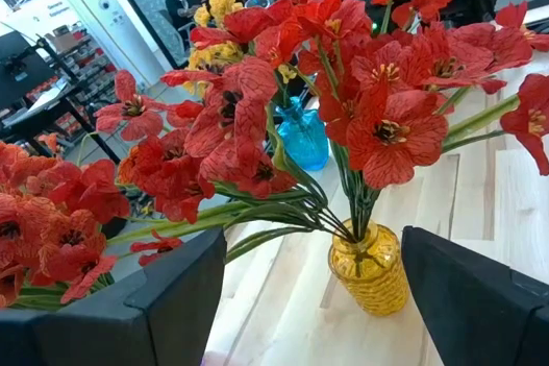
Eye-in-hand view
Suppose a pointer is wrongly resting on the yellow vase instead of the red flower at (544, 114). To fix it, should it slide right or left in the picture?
right
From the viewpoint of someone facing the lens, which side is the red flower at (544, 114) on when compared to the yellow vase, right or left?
left
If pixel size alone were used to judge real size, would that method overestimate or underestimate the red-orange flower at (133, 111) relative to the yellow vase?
overestimate
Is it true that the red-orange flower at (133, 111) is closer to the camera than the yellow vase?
yes
